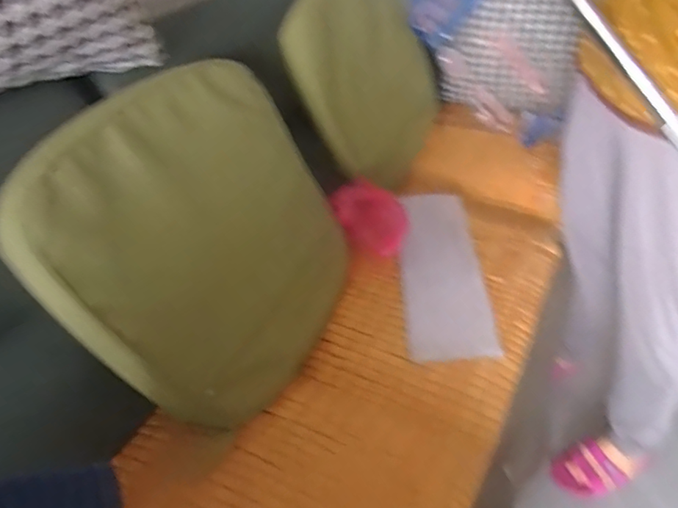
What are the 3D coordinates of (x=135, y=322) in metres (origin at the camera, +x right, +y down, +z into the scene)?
(-0.252, 0.085, 0.664)

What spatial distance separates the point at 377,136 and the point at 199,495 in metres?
0.832

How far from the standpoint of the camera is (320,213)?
3.045 ft

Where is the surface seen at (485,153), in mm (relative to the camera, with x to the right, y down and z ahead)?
(357, -247, 1245)

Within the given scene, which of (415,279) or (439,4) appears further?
(439,4)

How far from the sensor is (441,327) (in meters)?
0.917

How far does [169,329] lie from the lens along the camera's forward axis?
688 mm

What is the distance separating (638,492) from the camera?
94.0 centimetres

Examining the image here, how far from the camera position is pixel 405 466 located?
0.696 meters

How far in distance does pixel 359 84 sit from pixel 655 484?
986 millimetres

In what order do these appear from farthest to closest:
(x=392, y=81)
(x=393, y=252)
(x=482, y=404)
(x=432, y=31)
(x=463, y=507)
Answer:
(x=432, y=31), (x=392, y=81), (x=393, y=252), (x=482, y=404), (x=463, y=507)

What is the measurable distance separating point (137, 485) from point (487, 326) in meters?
0.571

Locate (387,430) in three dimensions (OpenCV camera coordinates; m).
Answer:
(0.071, 0.258, 0.754)

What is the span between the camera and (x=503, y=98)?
4.478 ft

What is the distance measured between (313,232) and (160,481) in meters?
0.443

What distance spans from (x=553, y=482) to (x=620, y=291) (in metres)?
0.427

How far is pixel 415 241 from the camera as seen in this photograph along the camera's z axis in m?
1.050

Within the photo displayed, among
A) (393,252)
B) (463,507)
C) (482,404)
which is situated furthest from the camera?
(393,252)

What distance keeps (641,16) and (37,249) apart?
29.80 inches

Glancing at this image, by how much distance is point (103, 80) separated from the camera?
69.5 cm

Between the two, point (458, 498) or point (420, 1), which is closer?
point (458, 498)

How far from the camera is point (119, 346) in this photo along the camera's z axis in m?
0.662

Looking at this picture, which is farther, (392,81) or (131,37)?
(392,81)
